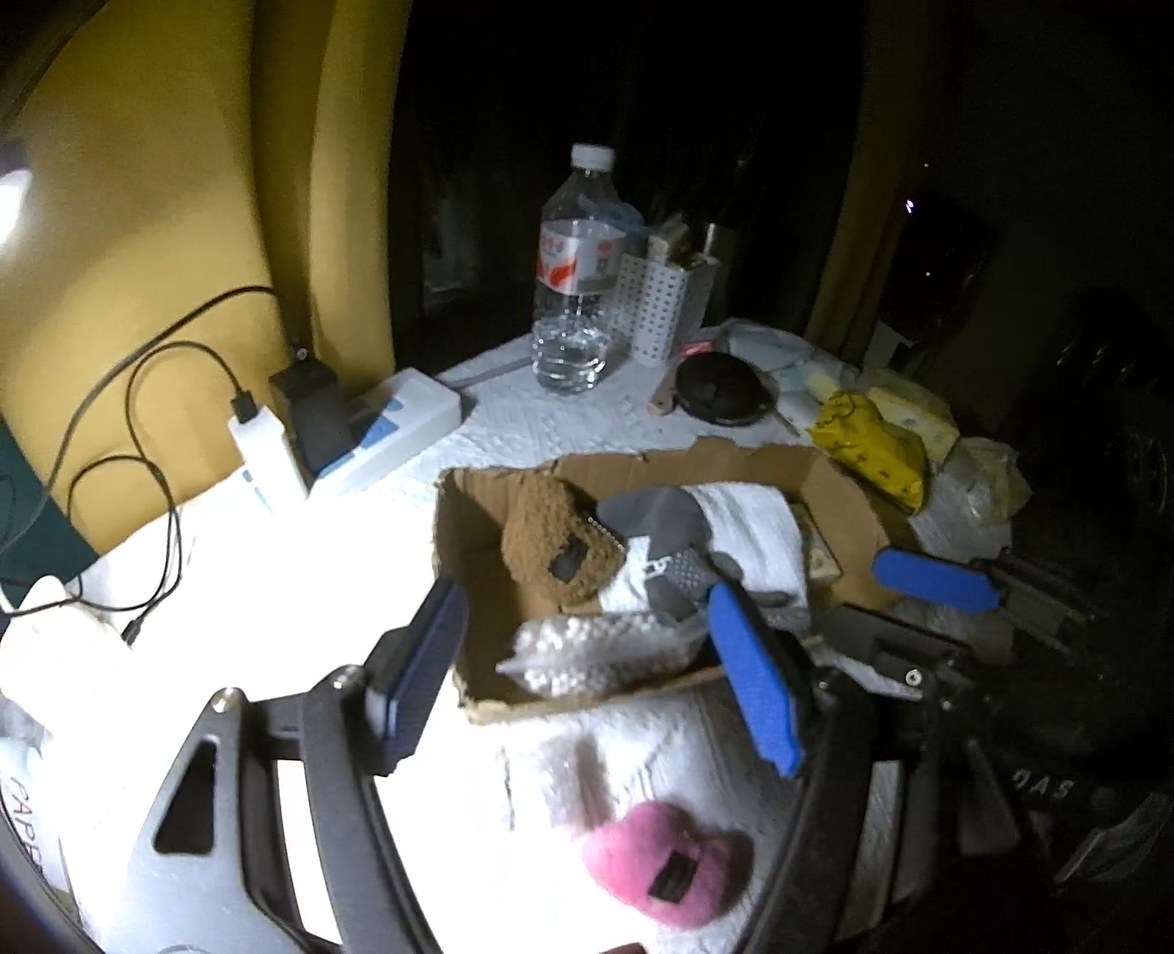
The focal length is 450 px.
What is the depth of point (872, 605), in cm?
24.3
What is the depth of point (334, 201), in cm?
19.6
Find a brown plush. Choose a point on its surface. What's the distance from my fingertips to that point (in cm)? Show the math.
Where the fingertips would meet: at (583, 590), depth: about 13.1 cm
Brown plush: at (560, 555), depth: about 23.3 cm
Forward = object depth - fingertip depth = 23.3 - 13.1 = 10.2 cm
Right of the fingertips: about -1.2 cm
Down from the fingertips: about 0.8 cm
Straight-line distance = sqrt(forward^2 + right^2 + down^2) = sqrt(10.2^2 + (-1.2)^2 + 0.8^2) = 10.3 cm
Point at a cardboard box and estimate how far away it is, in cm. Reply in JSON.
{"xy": [475, 501], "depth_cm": 24.7}
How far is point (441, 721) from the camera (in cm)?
19.6
